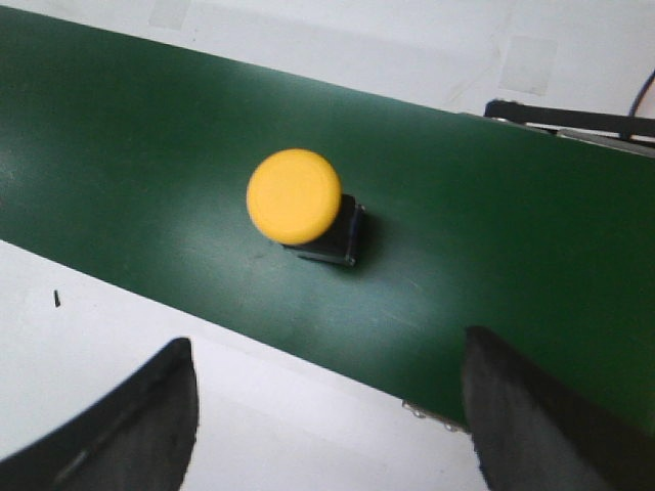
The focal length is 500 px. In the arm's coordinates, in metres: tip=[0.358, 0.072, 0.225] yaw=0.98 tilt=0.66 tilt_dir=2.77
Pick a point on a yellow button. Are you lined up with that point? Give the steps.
Yellow button: pixel (294, 186)
Spot straight below the gripper: (383, 376)
Error right in the image ≈ -0.022 m
Error up in the image ≈ 0.065 m
Image right, in the arm's axes = (cos(yaw), sin(yaw)) = (cos(0.98), sin(0.98)) = (0.557, 0.830)
Image up, in the arm's axes = (-sin(yaw), cos(yaw)) = (-0.830, 0.557)
Move = error right × image right + error up × image up = -0.022 × (0.557, 0.830) + 0.065 × (-0.830, 0.557) = (-0.066, 0.018) m
Target = tip + move = (0.358, 0.072) + (-0.066, 0.018) = (0.292, 0.090) m
Length of the move = √((-0.066)² + 0.018²) = 0.068 m
Lined up (within 0.02 m)? 0.068 ≥ 0.02, so no
